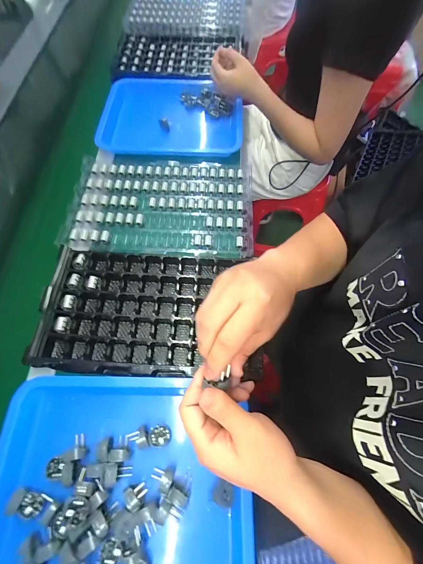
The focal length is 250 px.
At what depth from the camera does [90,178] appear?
0.55 meters

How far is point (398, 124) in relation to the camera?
1275mm

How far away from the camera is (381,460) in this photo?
0.776ft

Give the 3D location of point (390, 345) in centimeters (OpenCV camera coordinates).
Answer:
(18.0, 6.4, 25.3)

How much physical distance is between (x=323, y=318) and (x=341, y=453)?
0.611ft

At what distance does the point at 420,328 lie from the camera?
0.22 metres

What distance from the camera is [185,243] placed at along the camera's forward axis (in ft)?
1.58

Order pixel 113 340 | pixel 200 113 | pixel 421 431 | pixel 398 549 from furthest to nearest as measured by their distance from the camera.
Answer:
pixel 200 113, pixel 113 340, pixel 398 549, pixel 421 431

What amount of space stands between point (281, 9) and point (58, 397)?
188.6 centimetres

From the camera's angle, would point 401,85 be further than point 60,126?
No

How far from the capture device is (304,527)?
0.762ft

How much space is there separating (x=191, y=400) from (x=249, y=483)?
0.274 ft

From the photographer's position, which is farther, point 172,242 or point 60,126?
point 60,126

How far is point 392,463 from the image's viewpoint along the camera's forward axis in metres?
0.23

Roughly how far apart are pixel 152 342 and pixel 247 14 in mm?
1688

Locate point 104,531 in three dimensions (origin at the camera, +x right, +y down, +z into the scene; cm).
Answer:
(-12.9, 30.2, 30.5)

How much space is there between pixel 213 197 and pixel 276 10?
4.568ft

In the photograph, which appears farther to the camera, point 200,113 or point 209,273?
point 200,113

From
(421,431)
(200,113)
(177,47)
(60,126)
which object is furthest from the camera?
(60,126)

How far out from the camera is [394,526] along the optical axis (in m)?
0.25

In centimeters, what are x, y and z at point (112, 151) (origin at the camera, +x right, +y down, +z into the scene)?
(-22.2, -29.4, 56.6)

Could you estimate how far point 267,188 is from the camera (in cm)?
82.8

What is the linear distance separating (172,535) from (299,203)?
961 mm
